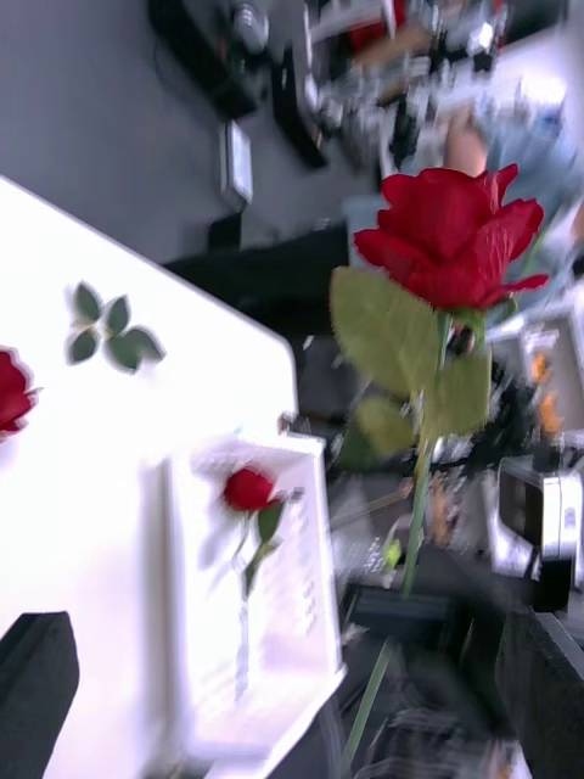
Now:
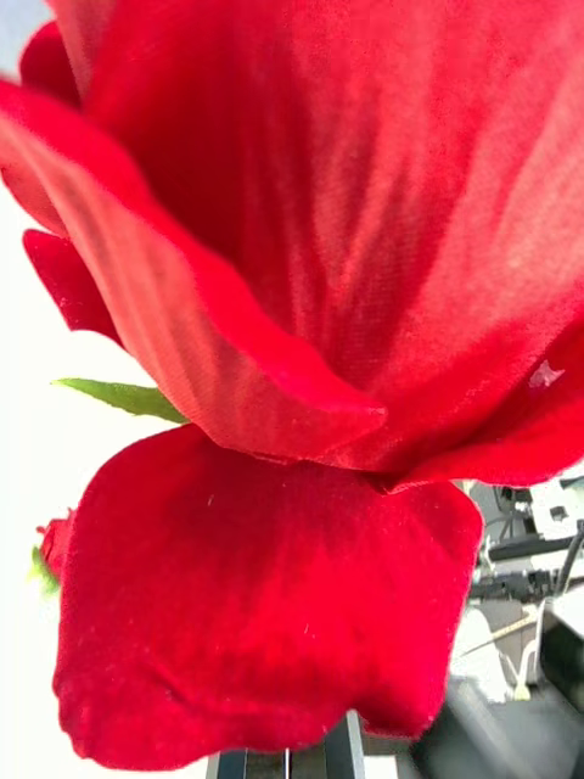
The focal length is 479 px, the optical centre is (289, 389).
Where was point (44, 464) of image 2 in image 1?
out of view
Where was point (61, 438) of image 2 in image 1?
out of view
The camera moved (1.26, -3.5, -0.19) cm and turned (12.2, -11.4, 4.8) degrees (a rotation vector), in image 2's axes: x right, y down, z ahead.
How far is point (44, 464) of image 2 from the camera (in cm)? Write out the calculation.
In image 1: out of view, so can't triangulate
Estimated depth ~ 44.0 cm
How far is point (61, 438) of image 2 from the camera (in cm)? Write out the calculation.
In image 1: out of view, so can't triangulate
Estimated depth ~ 46.2 cm
